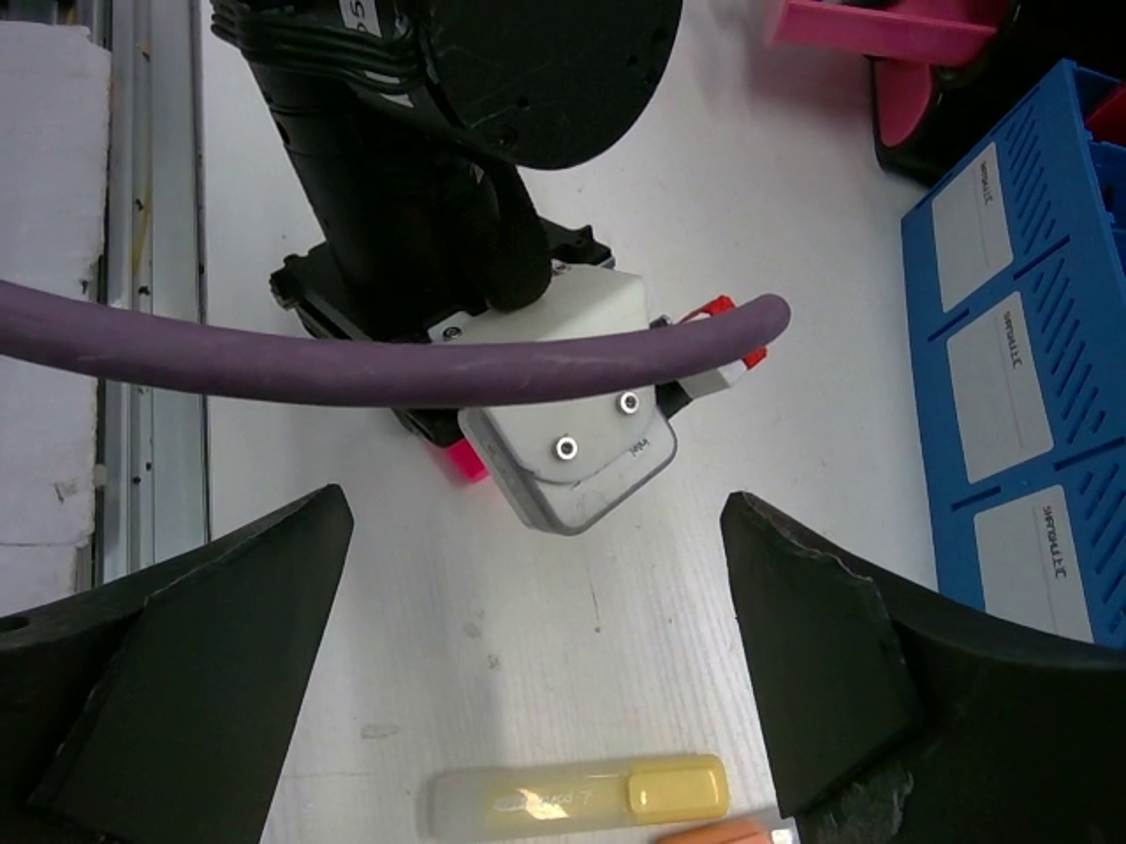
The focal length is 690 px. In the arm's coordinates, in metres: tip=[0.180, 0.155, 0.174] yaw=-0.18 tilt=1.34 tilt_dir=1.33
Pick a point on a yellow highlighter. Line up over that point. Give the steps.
Yellow highlighter: at (572, 800)
Spot straight below the gripper: (449, 629)
Gap right in the picture ≈ 0.051 m
Gap up in the picture ≈ -0.065 m
Picture right, in the arm's axes = (cos(yaw), sin(yaw)) = (cos(-0.18), sin(-0.18)) = (0.984, -0.179)
Picture up, in the arm's axes = (-sin(yaw), cos(yaw)) = (0.179, 0.984)
Move = gap right × picture right + gap up × picture up = 0.051 × (0.984, -0.179) + (-0.065) × (0.179, 0.984) = (0.039, -0.073) m
Target = tip + move = (0.180, 0.155) + (0.039, -0.073) = (0.219, 0.082) m
Length of the move = √(0.039² + (-0.073)²) = 0.083 m
Lined up to begin with (within 0.02 m)? 0.083 ≥ 0.02, so no
